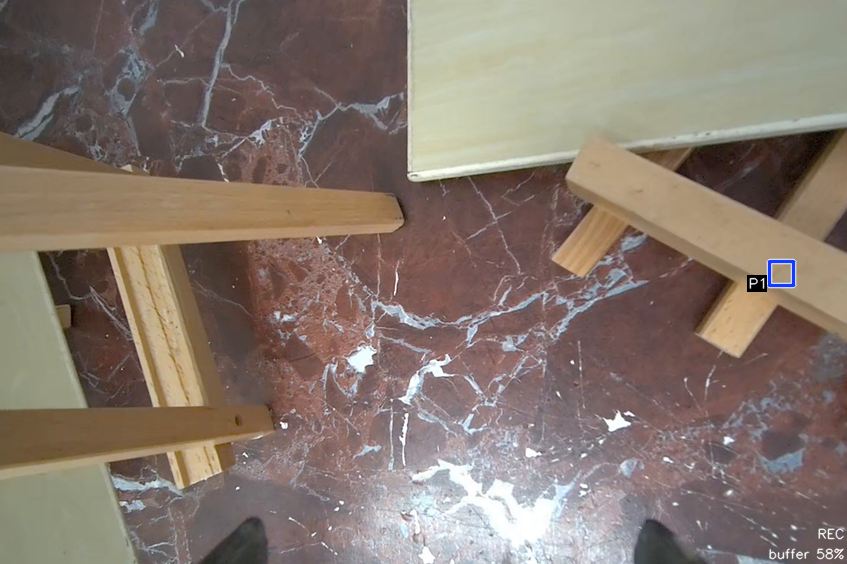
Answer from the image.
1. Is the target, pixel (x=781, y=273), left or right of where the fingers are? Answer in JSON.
{"answer": "right"}
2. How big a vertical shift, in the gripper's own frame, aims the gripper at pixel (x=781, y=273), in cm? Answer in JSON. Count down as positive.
{"down_cm": -3.3}
